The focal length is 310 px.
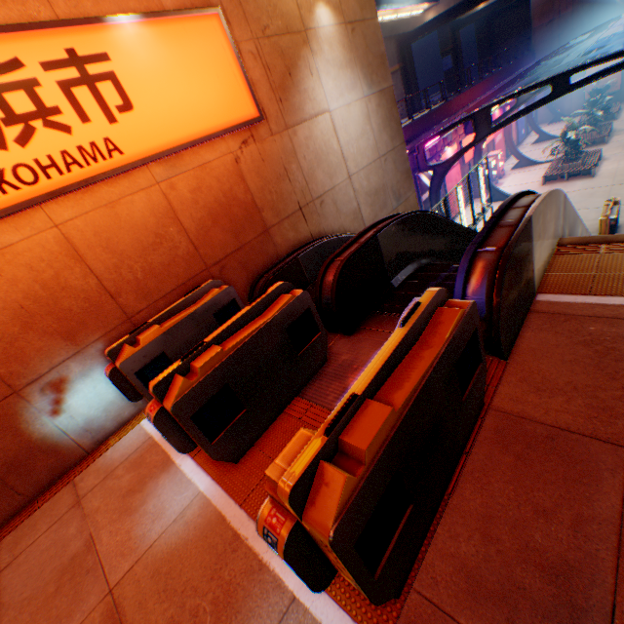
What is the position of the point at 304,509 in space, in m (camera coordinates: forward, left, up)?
(1.57, 0.04, -1.00)

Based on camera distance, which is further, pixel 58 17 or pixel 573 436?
pixel 58 17

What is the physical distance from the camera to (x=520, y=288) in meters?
3.28

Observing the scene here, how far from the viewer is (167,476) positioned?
3580mm

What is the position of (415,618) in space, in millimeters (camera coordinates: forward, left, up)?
(1866, -621, -1834)

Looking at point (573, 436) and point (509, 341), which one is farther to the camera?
point (509, 341)

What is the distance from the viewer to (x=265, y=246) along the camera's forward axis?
20.6 ft

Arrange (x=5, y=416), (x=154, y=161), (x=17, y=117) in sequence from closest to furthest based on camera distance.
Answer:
(x=17, y=117) < (x=5, y=416) < (x=154, y=161)

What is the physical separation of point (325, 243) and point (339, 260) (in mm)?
2355

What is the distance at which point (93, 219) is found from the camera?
4266 mm

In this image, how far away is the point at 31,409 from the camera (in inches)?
157

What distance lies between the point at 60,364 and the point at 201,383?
8.48 feet

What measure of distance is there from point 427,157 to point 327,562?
67.4 feet

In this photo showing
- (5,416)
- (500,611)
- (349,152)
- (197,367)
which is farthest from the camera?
(349,152)

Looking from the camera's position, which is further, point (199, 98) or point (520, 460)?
point (199, 98)

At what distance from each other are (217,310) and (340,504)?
3942mm

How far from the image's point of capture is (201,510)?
3.04m

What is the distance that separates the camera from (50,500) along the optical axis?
399cm

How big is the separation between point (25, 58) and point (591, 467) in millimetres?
6659

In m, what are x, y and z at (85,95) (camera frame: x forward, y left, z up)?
(3.94, 2.86, 2.74)

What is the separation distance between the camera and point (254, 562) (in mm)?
2465

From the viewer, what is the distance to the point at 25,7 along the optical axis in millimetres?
3637

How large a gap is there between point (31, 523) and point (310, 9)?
32.4 ft
